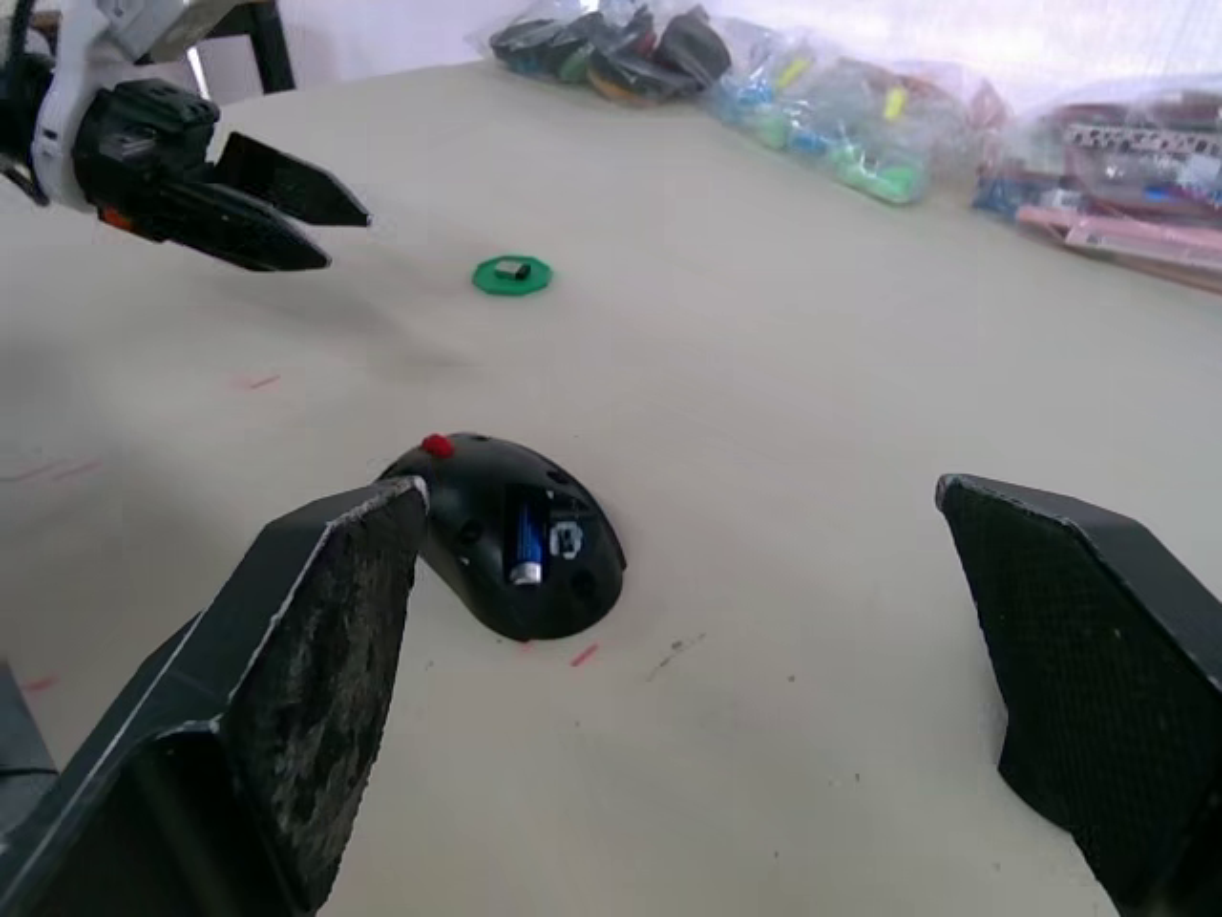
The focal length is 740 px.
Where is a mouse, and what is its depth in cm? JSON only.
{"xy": [524, 543], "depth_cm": 25.7}
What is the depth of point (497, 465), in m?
0.28
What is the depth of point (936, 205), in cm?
57.4
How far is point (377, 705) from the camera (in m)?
0.08
